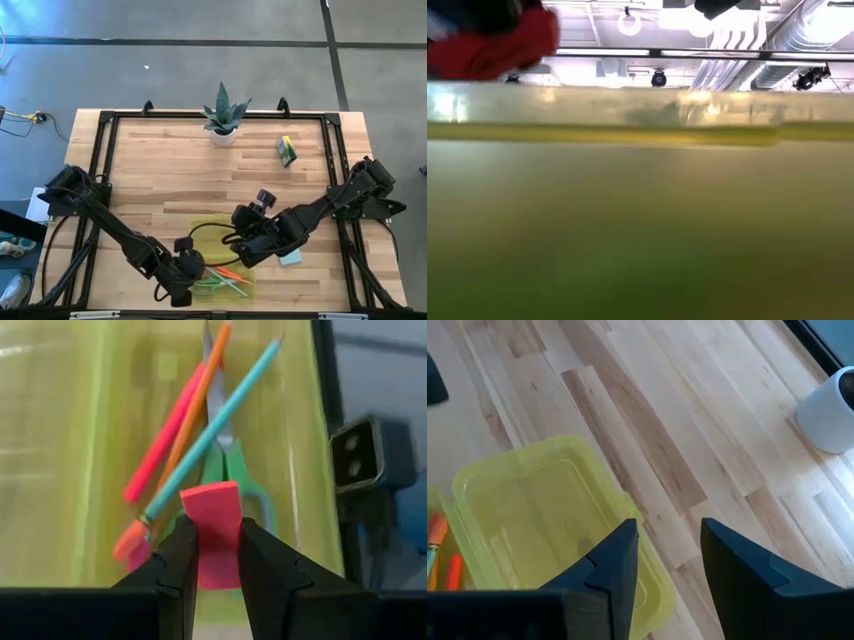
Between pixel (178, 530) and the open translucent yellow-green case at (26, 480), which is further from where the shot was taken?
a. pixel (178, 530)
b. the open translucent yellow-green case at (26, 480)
b
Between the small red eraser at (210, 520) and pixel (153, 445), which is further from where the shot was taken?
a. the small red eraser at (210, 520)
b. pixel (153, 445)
b
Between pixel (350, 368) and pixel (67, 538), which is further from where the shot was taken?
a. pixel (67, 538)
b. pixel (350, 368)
b
